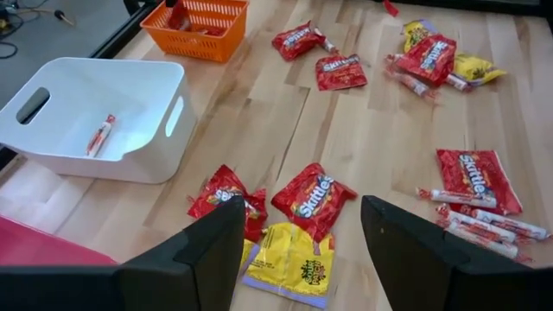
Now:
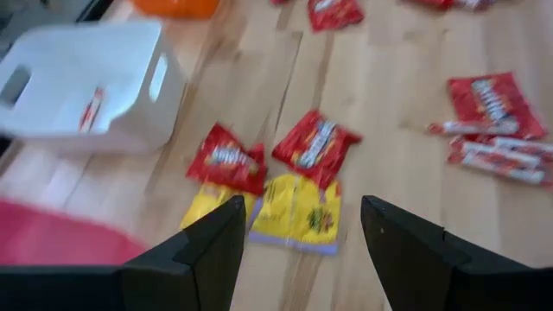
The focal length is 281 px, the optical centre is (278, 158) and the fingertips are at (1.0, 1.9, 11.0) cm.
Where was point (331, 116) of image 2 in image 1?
[330, 171]
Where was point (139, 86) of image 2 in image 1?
[158, 123]
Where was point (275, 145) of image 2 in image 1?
[275, 193]
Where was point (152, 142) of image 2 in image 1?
[157, 175]
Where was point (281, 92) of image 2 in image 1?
[285, 142]
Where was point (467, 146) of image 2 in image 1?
[451, 214]
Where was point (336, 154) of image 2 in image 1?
[332, 208]
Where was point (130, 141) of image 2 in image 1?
[138, 172]
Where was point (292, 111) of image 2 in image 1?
[293, 163]
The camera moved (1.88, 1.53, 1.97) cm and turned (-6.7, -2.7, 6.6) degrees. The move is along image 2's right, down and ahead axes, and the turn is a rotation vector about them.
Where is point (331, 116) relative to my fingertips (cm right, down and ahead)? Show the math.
Same point in image 1: (330, 171)
Lens distortion: small
Without the rotation = (330, 171) rotated by (6.7, 2.7, -6.6) degrees = (343, 131)
Shift in y = 131 - 116 = 15 px
Pixels from centre = 131 - 158 = -27 px
Depth = (focal length · move down - pixels from centre · move ahead) / shift = (281 · 1.53 - (-27) · 1.97) / 15 = (429.93 - (-53.19)) / 15 = 483.12 / 15 = 32.2 cm
Right of the camera = (x - centre x) · depth / focal length = (331 - 278) · 32.2 / 281 = 6.1 cm
Down from the camera = (y - centre y) · depth / focal length = (116 - 158) · 32.2 / 281 = -4.8 cm
From the fingertips = (right, down, depth) - fingertips = (6.1, -4.8, 32.2) - (1.0, 1.9, 11.0) = (5.1, -6.7, 21.2) cm
Is that point where the fingertips would close? no
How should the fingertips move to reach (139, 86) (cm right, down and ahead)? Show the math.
Same point in image 1: (158, 123)
Lens distortion: small
Without the rotation = (158, 123) rotated by (6.7, 2.7, -6.6) degrees = (166, 103)
Shift in x = 166 - 139 = 27 px
Pixels from centre = 166 - 278 = -112 px
Depth = (focal length · move right - pixels from centre · move ahead) / shift = (281 · 1.88 - (-112) · 1.97) / 27 = (528.28 - (-220.64)) / 27 = 748.92 / 27 = 27.7 cm
Right of the camera ≈ -13.9 cm
Down from the camera ≈ -7.1 cm
From the fingertips = (right, down, depth) - fingertips = (-13.9, -7.1, 27.7) - (1.0, 1.9, 11.0) = (-14.9, -9.0, 16.7) cm
Is that point where the fingertips would close? no
